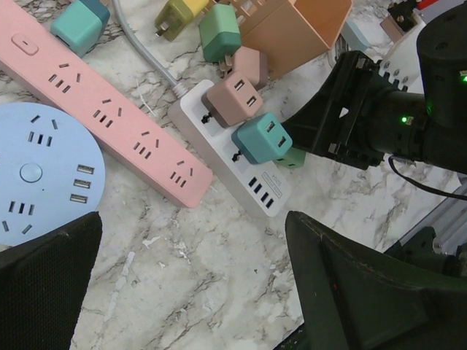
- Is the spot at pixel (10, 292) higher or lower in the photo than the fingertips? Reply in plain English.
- The spot at pixel (10, 292) is lower in the photo.
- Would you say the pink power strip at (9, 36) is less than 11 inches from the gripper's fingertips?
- Yes.
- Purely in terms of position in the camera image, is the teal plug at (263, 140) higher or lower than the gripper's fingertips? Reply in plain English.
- The teal plug at (263, 140) is higher in the camera image.
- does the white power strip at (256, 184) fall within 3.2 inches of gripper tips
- No.
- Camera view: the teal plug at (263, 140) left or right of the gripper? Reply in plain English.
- Measured against the claw, the teal plug at (263, 140) lies right.
